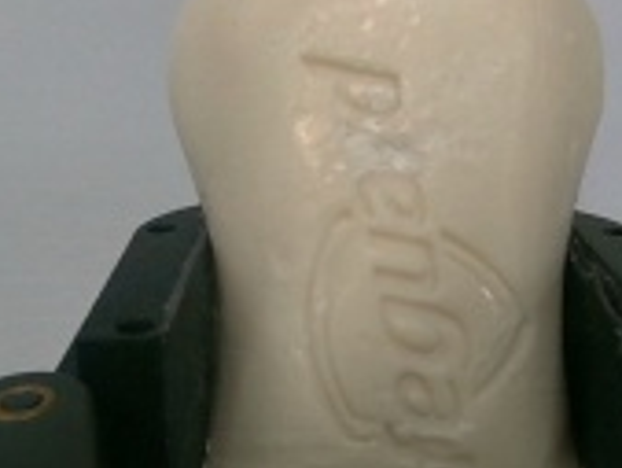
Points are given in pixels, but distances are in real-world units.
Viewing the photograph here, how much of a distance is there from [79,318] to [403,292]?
0.329 ft

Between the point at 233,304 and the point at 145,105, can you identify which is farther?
the point at 145,105

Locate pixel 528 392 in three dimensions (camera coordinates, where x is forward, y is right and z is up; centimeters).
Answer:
(7.7, 2.1, -1.6)

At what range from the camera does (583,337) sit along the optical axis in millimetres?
85

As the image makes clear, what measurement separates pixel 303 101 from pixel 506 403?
0.034 m

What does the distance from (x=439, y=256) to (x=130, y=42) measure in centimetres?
11.7

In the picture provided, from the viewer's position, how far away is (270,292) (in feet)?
0.249

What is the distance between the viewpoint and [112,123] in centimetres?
16.7

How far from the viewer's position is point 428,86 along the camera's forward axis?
2.93 inches

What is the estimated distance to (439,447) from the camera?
0.239 feet

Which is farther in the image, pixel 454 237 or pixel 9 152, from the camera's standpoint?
pixel 9 152

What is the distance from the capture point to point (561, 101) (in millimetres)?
79

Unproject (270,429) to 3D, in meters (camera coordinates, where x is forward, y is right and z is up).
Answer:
(0.075, -0.004, -0.019)

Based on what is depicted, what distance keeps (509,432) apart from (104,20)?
0.132 meters

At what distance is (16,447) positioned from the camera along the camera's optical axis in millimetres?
65

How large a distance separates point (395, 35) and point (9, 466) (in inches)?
1.97

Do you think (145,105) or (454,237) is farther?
(145,105)

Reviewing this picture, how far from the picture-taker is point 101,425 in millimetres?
73

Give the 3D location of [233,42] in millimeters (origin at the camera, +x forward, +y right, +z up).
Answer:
(78, -7, 18)

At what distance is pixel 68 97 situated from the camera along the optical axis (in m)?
0.167
